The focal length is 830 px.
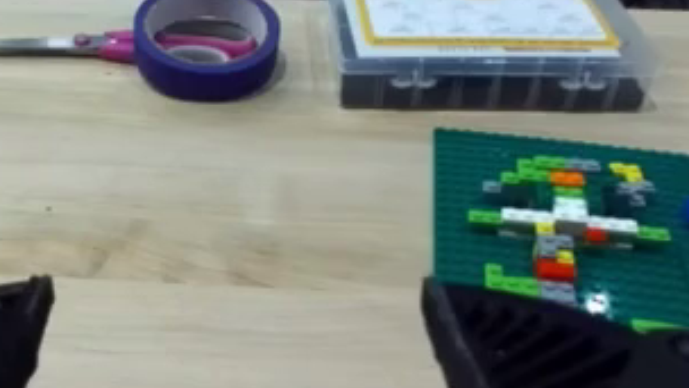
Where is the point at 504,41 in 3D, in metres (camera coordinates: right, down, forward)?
(0.097, -0.094, 0.539)

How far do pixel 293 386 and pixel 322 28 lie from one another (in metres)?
0.33

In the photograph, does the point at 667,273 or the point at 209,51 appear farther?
the point at 209,51

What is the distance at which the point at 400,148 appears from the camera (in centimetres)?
50.3

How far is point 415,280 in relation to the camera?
16.39 inches

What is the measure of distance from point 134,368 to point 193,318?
3.9cm

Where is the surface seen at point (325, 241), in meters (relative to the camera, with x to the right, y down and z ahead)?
(-0.011, 0.025, 0.432)

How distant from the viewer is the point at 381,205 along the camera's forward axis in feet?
1.51

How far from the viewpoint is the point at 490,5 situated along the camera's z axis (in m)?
0.58

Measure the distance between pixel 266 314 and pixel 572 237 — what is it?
0.16m

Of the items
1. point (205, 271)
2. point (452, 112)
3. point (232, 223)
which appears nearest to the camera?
point (205, 271)

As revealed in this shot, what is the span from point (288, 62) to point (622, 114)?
0.22 metres

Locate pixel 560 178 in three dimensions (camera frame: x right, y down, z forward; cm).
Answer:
(11.0, -0.8, 44.7)

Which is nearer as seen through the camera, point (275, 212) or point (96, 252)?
point (96, 252)

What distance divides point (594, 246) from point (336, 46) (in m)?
0.20

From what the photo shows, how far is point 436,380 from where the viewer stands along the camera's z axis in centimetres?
36.9

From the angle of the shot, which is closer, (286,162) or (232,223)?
(232,223)

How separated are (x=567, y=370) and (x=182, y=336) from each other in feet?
0.83

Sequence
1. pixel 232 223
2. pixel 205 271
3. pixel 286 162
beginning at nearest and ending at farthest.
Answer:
pixel 205 271
pixel 232 223
pixel 286 162

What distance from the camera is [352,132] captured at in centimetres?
51.1

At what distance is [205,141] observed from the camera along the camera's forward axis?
0.49m

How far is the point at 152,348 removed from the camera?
0.36m

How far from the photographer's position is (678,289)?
42.3 cm
